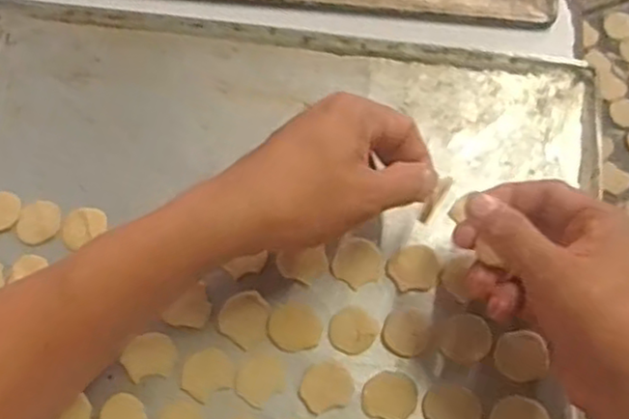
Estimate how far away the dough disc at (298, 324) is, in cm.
42.2
